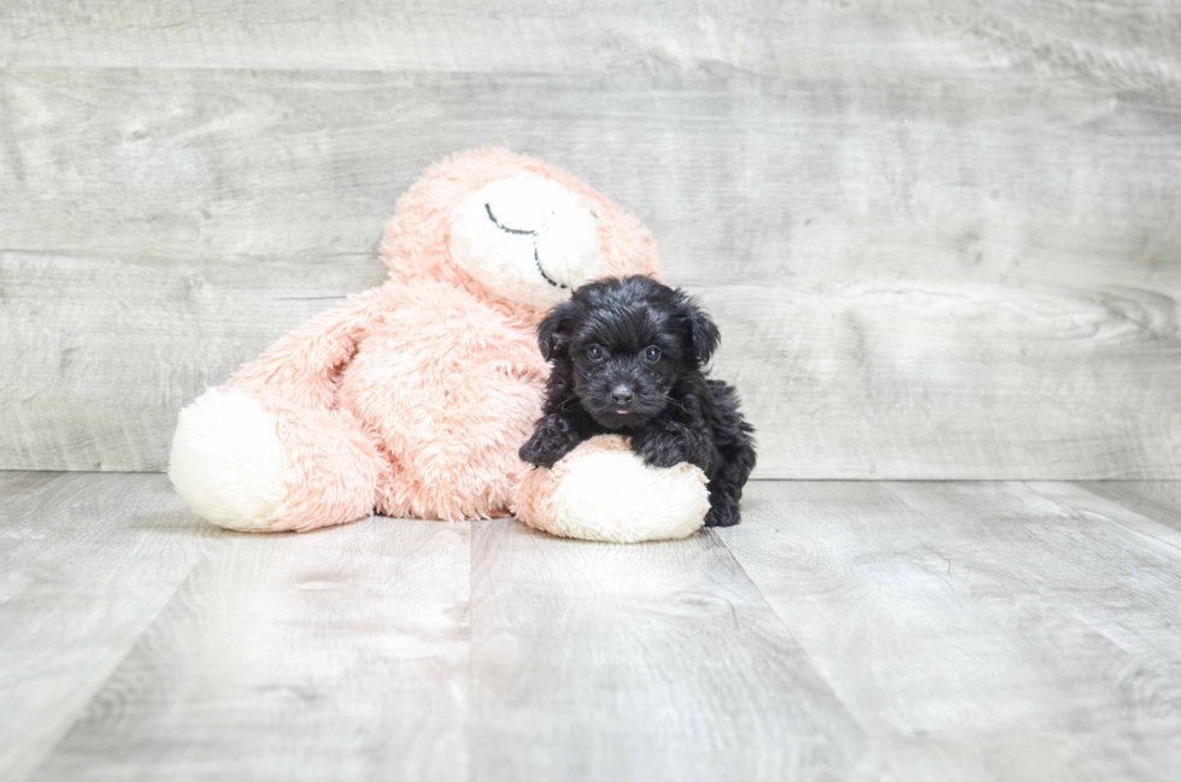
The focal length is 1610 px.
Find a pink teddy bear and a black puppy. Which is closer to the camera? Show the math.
Pink teddy bear: pixel (436, 377), depth ≈ 123.1 cm
Black puppy: pixel (641, 386), depth ≈ 111.4 cm
Comparison: 111.4 < 123.1
Closer: black puppy
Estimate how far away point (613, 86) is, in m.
1.400
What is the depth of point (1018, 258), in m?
1.457
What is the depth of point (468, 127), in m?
1.387
